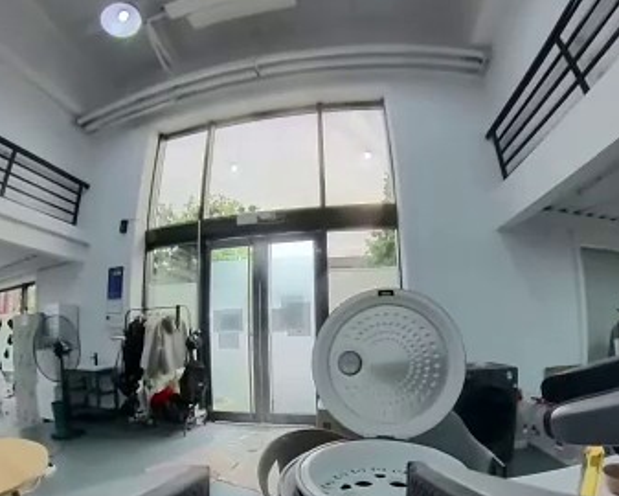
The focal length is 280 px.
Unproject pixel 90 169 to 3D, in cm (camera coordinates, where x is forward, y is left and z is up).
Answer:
(505.7, 434.1, 183.3)

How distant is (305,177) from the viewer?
14.941 ft

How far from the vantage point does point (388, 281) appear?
3837 millimetres

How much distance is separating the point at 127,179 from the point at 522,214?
6.095 metres

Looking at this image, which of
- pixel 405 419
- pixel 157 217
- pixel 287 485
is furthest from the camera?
pixel 157 217

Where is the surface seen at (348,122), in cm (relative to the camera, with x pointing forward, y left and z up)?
(482.9, -63.3, 215.5)

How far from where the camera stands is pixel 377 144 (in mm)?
4598

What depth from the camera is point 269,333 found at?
12.507 feet

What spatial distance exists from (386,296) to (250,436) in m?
3.387

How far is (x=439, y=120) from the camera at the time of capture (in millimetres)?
4298

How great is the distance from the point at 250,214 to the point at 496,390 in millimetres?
3946

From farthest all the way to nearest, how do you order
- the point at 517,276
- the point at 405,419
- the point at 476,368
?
1. the point at 517,276
2. the point at 476,368
3. the point at 405,419

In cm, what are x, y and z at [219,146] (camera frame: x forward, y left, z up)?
(507.6, 158.5, 187.8)

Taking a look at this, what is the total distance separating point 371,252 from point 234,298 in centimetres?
211.8

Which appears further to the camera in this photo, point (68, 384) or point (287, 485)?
point (68, 384)

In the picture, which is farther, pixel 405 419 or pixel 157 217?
pixel 157 217

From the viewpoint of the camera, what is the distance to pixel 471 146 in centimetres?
407.0

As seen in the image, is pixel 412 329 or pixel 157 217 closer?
pixel 412 329

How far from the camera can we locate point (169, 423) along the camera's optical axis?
3.152 metres

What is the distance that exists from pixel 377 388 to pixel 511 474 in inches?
101.12

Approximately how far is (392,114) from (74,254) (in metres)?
5.771

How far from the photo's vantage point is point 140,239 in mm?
4482

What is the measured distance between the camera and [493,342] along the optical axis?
10.199 ft
